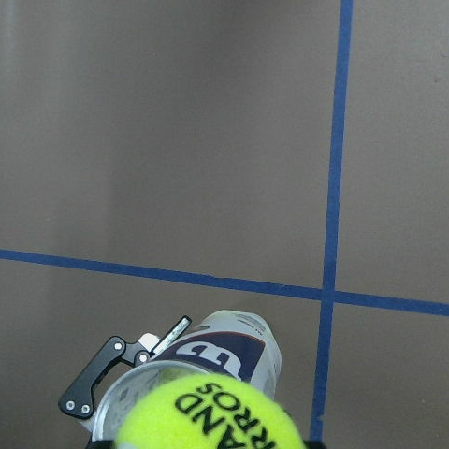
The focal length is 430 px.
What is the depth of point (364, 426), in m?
0.353
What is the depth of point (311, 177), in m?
0.378
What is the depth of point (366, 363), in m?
0.356
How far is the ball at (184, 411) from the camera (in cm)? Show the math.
Real size: about 4.2 cm
Edges: (130, 411), (284, 411)
Size in the image = 284 - 130 = 154 px
Depth = focal length * real size / size in the image = 430 * 4.2 / 154 = 11.7 cm
